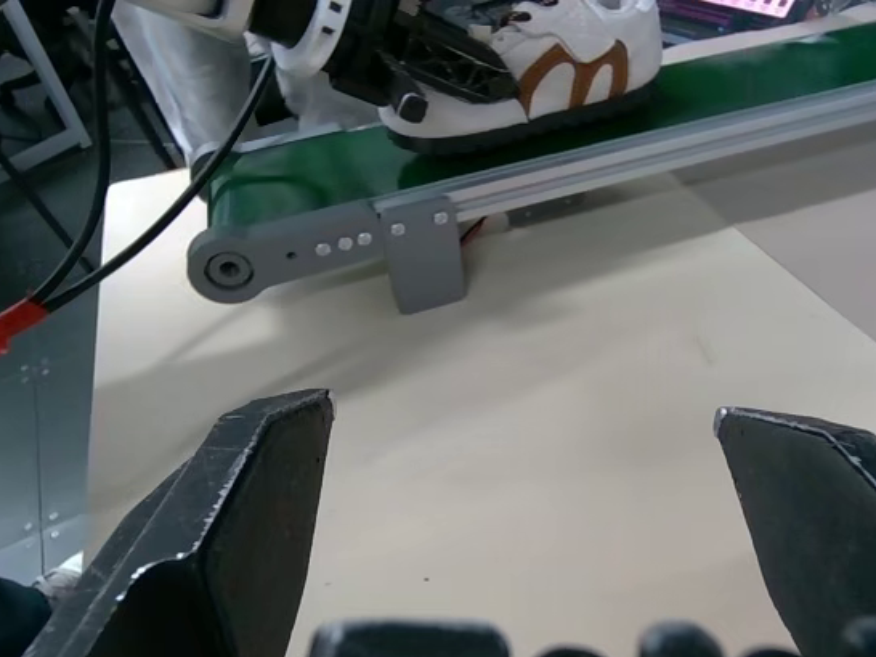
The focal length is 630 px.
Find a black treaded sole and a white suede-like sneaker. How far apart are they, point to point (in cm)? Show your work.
Black treaded sole: pixel (474, 143), depth ≈ 32.0 cm
White suede-like sneaker: pixel (583, 57), depth ≈ 30.9 cm
Offset in the image plane ≈ 6.7 cm
Depth offset = 32.0 - 30.9 = 1.1 cm
Total distance = √(offset in the image plane² + depth offset²) = √(6.7² + 1.1²) = 6.8 cm
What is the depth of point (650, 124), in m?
0.34
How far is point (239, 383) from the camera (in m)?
0.32
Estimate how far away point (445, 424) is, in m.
0.29
